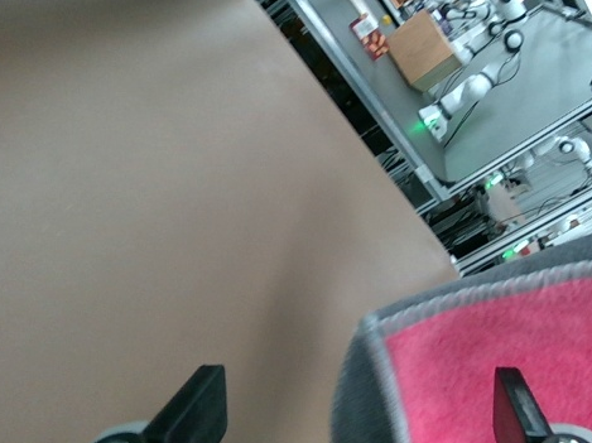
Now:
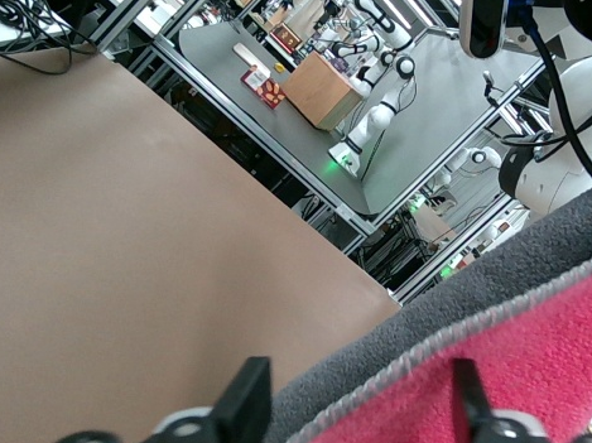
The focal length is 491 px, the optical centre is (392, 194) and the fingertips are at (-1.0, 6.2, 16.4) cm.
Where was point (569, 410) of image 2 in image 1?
out of view
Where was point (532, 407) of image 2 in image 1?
out of view
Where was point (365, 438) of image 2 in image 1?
[482, 339]
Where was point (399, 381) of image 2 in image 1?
[532, 293]
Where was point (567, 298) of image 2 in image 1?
out of view
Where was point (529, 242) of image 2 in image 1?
out of view
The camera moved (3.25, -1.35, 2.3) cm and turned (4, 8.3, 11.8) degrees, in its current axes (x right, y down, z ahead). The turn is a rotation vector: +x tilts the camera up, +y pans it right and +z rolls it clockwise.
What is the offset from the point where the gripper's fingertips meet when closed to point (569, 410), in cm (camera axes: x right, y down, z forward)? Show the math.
In image 1: out of view, so can't triangulate
Estimated depth ≈ 16.4 cm
Right of the camera = (x − centre x) × depth / focal length = (569 − 392) × 16.4 / 491 = 5.9 cm
Down from the camera = (y − centre y) × depth / focal length = (410 − 194) × 16.4 / 491 = 7.2 cm
Offset = (right, down, depth) − fingertips = (5.9, 7.2, 16.4) − (-1.0, 6.2, 16.4) = (6.9, 1.0, 0.0) cm
Would the fingertips close on that exact spot? no
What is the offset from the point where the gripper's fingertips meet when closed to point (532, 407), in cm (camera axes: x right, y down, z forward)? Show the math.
In image 1: out of view, so can't triangulate
Estimated depth ≈ 16.1 cm
Right of the camera = (x − centre x) × depth / focal length = (532 − 392) × 16.1 / 491 = 4.6 cm
Down from the camera = (y − centre y) × depth / focal length = (407 − 194) × 16.1 / 491 = 7.0 cm
Offset = (right, down, depth) − fingertips = (4.6, 7.0, 16.1) − (-1.0, 6.2, 16.4) = (5.6, 0.8, -0.3) cm
Would the fingertips close on that exact spot? no
